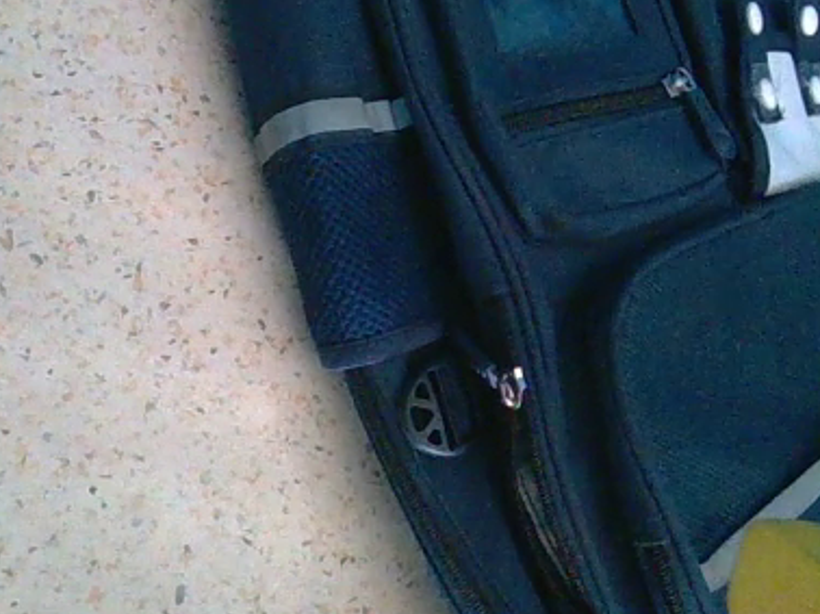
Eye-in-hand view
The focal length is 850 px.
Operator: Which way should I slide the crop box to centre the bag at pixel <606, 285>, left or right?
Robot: Right
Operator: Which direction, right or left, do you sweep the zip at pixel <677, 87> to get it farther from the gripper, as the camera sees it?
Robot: Right
